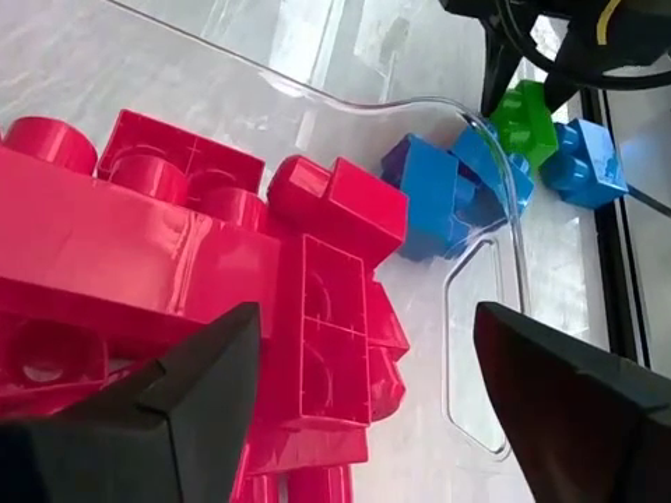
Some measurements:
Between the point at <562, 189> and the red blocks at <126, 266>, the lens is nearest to the red blocks at <126, 266>.
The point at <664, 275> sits 2.071 m from the camera.
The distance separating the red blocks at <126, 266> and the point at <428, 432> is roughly 0.185 m.
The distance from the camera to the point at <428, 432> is 0.245 m.
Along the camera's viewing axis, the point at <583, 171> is 0.359 m out.
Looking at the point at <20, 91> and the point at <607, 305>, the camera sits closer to the point at <20, 91>.
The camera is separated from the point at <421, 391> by 0.253 m.
